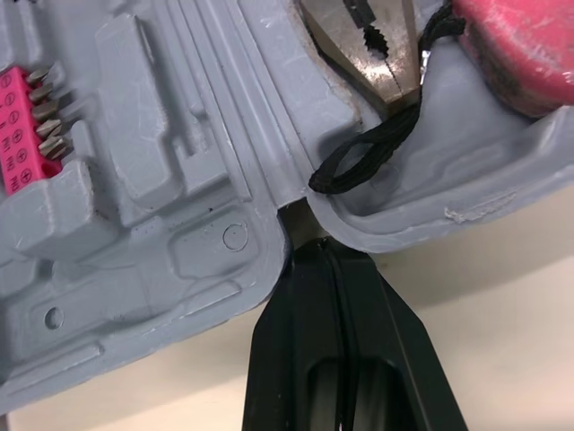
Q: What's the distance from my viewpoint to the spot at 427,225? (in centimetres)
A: 7.7 centimetres.
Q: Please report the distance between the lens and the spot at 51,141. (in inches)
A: 4.5 inches.
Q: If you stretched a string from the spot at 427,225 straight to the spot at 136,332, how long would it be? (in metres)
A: 0.076 metres.
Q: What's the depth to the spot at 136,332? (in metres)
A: 0.091 metres.
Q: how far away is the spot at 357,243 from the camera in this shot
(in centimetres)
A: 8.1 centimetres.
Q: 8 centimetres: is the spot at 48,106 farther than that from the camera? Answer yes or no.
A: Yes.
